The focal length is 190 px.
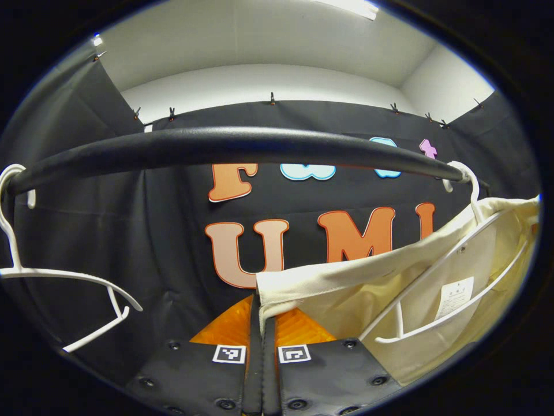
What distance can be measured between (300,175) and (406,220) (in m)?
0.526

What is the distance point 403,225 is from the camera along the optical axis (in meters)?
0.663

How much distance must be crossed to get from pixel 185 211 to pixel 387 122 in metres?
1.165

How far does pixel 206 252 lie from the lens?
2.228ft

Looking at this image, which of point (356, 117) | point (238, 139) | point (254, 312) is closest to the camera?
point (238, 139)

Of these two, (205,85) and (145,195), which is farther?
(205,85)

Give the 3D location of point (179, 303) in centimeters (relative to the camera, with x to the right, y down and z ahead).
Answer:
(-40.9, 46.7, 61.3)

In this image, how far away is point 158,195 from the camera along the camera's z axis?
2.329 ft

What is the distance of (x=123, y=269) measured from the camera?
0.457 meters

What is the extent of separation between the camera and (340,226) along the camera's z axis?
2.194 feet

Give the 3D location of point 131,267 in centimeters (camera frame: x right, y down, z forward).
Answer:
(-53.8, 25.1, 49.4)

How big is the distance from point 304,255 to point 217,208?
39.2cm

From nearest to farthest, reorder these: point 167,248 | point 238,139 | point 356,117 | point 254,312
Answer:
point 238,139
point 254,312
point 167,248
point 356,117

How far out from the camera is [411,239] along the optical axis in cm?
64.8

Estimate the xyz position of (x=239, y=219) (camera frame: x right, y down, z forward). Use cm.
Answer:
(-14.3, 5.1, 68.5)

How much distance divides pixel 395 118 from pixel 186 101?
4.230 ft

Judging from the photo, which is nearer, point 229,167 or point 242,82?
point 229,167

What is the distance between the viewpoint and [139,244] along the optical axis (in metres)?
0.574

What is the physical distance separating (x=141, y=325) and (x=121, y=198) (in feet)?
1.910

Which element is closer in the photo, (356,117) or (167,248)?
(167,248)

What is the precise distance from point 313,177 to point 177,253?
67.2 cm

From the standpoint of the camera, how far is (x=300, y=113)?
80.8 cm

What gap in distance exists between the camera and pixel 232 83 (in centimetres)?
89.9
